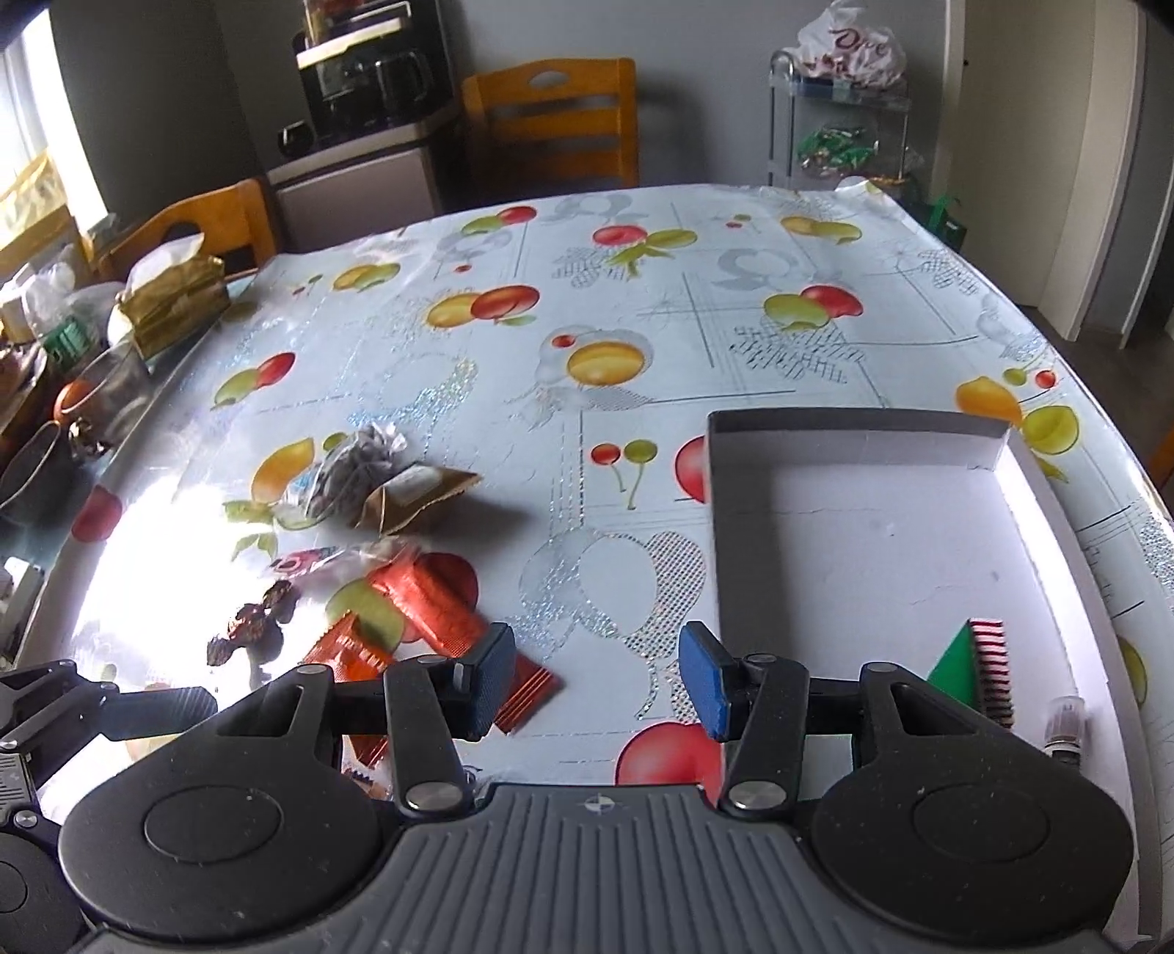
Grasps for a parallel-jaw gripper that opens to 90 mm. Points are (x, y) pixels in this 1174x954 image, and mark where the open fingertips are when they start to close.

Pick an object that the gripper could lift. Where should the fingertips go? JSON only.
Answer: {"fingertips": [[312, 545], [419, 454]]}

